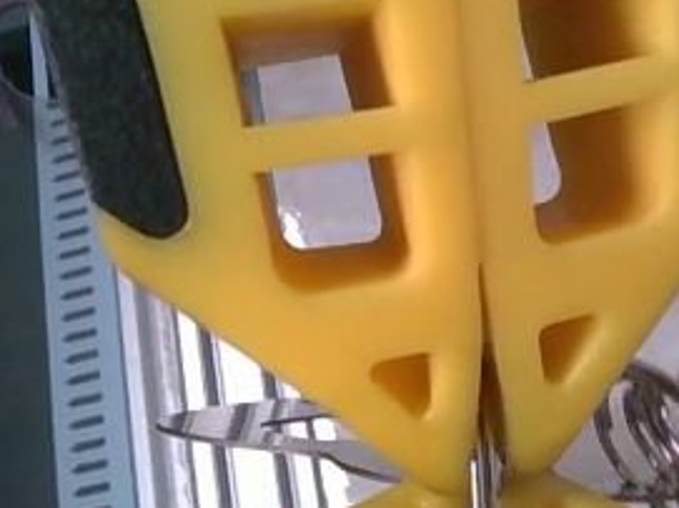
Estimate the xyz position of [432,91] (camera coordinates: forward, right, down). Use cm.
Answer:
(6.7, 0.6, -1.1)

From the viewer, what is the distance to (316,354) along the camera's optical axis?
0.250 feet

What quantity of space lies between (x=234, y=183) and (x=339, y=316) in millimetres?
13

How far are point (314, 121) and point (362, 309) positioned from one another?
15mm

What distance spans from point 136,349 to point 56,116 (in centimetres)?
14.3

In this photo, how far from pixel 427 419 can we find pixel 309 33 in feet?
0.105

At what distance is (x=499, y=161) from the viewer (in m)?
0.071

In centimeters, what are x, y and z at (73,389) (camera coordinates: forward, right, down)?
(52.7, -13.1, 6.6)

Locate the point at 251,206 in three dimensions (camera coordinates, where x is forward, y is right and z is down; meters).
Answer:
(0.070, -0.006, -0.003)

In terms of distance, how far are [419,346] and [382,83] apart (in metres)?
0.021

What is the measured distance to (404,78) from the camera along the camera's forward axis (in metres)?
0.067

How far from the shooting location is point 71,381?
1.735 ft

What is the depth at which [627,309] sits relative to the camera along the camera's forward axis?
0.077m

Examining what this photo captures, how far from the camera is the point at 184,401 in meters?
0.509

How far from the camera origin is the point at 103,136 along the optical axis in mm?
67

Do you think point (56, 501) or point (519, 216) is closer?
point (519, 216)

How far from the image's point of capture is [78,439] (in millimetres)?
521

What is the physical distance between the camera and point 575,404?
0.081 metres
